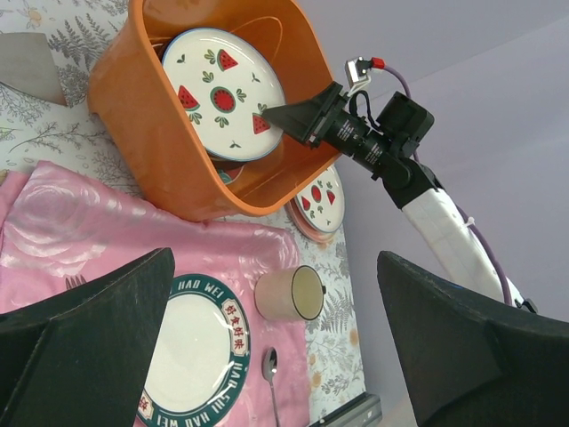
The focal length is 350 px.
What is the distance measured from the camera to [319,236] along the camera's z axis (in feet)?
2.54

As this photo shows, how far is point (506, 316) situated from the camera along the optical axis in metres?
0.08

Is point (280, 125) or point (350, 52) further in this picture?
point (350, 52)

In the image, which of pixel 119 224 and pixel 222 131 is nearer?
pixel 119 224

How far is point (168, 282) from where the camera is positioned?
0.15 m

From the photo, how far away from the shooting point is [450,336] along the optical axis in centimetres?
8.7

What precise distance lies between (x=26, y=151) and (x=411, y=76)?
2.677ft

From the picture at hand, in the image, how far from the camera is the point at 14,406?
6.5 cm

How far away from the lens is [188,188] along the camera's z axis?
15.24 inches

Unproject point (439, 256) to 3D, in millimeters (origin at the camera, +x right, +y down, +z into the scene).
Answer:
(217, 53, 464)

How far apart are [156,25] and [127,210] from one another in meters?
0.24

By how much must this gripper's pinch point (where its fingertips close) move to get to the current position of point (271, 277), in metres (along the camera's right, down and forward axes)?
(-0.009, 0.084, 0.436)

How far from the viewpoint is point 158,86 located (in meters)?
0.33

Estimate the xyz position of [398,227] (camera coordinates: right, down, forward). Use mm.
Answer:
(293, 25, 841)

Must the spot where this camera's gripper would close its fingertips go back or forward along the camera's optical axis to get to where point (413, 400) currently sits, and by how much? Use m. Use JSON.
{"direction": "back", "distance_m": 0.039}

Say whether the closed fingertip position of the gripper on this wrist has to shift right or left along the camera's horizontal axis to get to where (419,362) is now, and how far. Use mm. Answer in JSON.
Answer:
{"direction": "right", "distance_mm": 45}

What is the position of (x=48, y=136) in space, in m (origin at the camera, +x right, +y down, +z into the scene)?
(-0.262, -0.092, 0.394)

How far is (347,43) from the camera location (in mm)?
728

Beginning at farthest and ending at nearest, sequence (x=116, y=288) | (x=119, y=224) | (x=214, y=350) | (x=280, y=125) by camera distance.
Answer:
1. (x=280, y=125)
2. (x=214, y=350)
3. (x=119, y=224)
4. (x=116, y=288)

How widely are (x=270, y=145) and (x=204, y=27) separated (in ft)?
0.65

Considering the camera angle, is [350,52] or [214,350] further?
[350,52]

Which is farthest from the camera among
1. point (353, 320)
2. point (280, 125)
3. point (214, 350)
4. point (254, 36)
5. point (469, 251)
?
point (353, 320)

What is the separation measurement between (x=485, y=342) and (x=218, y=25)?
23.04 inches

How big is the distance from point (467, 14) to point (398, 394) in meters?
0.82

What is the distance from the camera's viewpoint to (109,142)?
1.477 ft

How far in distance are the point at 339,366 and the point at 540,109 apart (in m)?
0.67

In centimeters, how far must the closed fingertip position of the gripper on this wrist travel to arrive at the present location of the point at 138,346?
6.2
